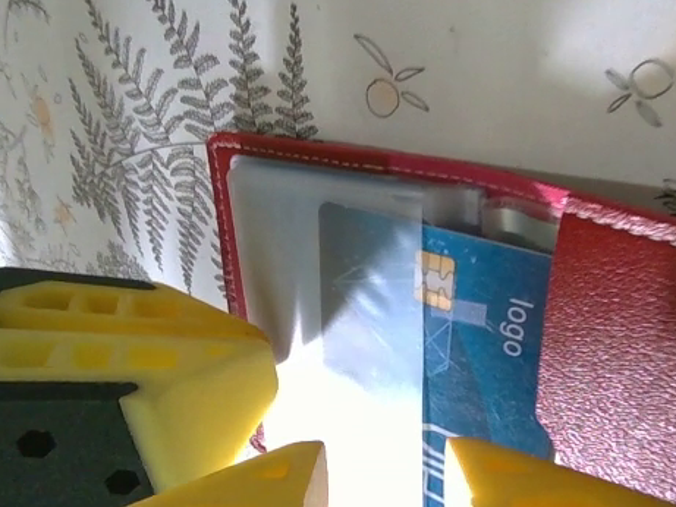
> Does point (25, 47) fall at a range of less than 50 centimeters from the camera? True or false?
True
> Which lies at a shorter distance from the camera: point (43, 372) or point (238, 170)?
That would be point (43, 372).
> Tell me if point (54, 496) is nearer to the camera than 7.5 centimeters. True or false?
False
> Can you estimate how far point (25, 47) is from point (191, 339)?
About 16.8 centimeters, straight-line.
> How far is point (43, 372) located from point (250, 120)?
Estimated: 7.6 centimeters.
